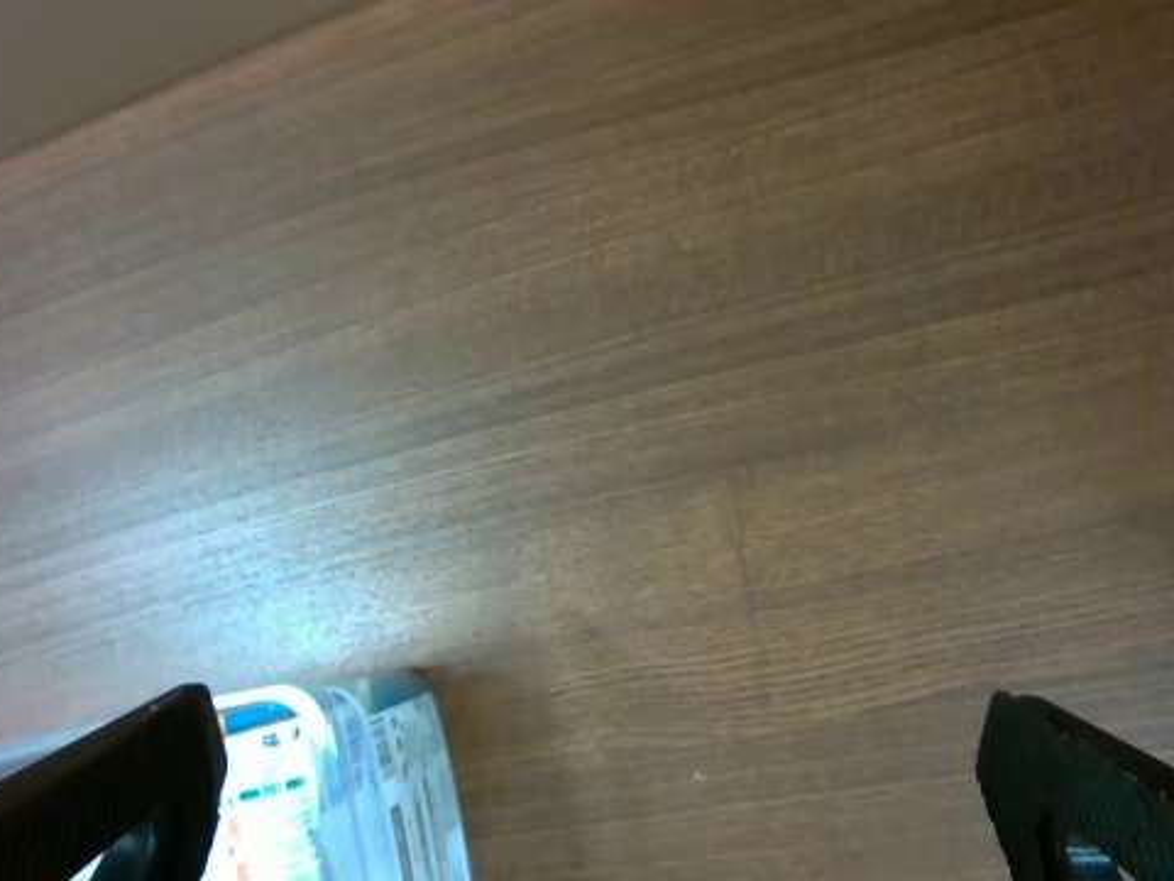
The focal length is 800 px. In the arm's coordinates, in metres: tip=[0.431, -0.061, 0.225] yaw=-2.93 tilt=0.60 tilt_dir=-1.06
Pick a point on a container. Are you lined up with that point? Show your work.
Container: pixel (338, 791)
Where the gripper would land if lowered vertically: (737, 606)
Gap right in the image ≈ -0.132 m
Gap up in the image ≈ -0.061 m
Image right, in the arm's axes = (cos(yaw), sin(yaw)) = (cos(-2.93), sin(-2.93)) = (-0.978, -0.210)
Image up, in the arm's axes = (-sin(yaw), cos(yaw)) = (0.210, -0.978)
Move = gap right × image right + gap up × image up = -0.132 × (-0.978, -0.210) + (-0.061) × (0.210, -0.978) = (0.116, 0.087) m
Target = tip + move = (0.431, -0.061) + (0.116, 0.087) = (0.547, 0.026) m
Distance to move = √(0.116² + 0.087²) = 0.145 m
Lined up (within 0.02 m)? 0.145 ≥ 0.02, so no
